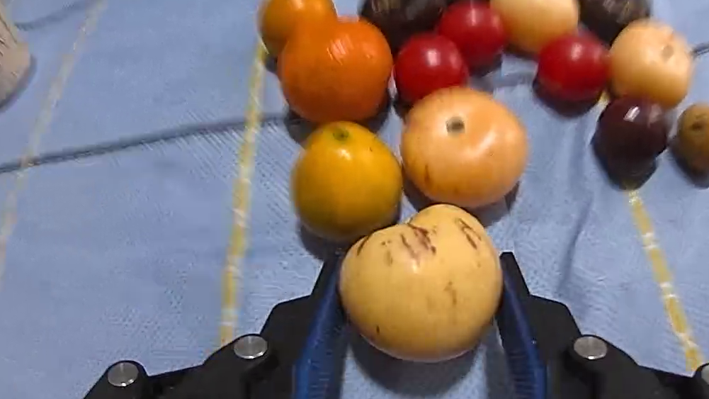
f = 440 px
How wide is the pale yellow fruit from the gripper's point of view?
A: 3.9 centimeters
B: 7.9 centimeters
A
